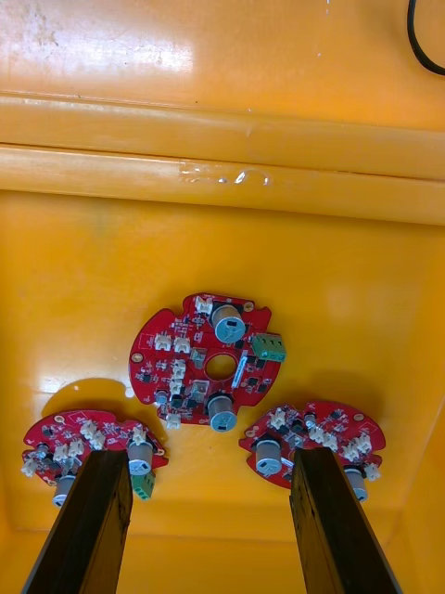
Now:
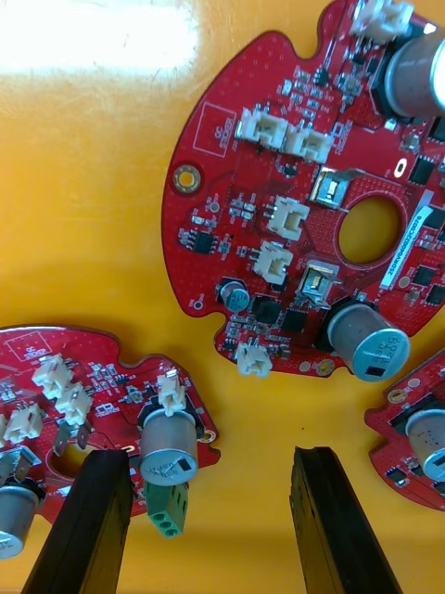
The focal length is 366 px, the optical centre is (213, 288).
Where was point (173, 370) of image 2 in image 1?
[140, 425]
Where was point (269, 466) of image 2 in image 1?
[195, 465]
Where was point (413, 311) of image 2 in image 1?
[251, 395]
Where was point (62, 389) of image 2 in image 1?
[92, 435]
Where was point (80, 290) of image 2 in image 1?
[98, 390]
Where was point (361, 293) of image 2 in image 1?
[222, 390]
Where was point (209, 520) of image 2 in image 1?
[169, 493]
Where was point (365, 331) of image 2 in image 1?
[216, 412]
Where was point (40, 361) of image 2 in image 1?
[82, 422]
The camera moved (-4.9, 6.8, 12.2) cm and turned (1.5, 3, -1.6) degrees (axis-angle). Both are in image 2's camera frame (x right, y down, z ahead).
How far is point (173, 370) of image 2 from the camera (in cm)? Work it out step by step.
Match in image 1: (140, 425)
Lens distortion: small
Without the rotation = (140, 425) rotated by (-1.5, -3, 1.6) degrees = (115, 435)
Disparity in y = 435 - 370 = 65 px
Pixels from centre = 435 - 288 = 147 px
Depth = (focal length · move down - pixels from centre · move ahead) / disparity = (366 · 6.8 - 147 · 12.2) / 65 = (2488.8 - 1793.4) / 65 = 695.4 / 65 = 10.7 cm
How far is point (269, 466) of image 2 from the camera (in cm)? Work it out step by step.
Match in image 1: (195, 465)
Lens distortion: small
Without the rotation = (195, 465) rotated by (-1.5, -3, 1.6) degrees = (170, 477)
Disparity in x = 170 - 269 = -99 px
Pixels from centre = 170 - 213 = -43 px
Depth = (focal length · move right - pixels from centre · move ahead) / disparity = (366 · (-4.9) - (-43) · 12.2) / (-99) = (-1793.4 - (-524.6)) / (-99) = -1268.8 / (-99) = 12.8 cm
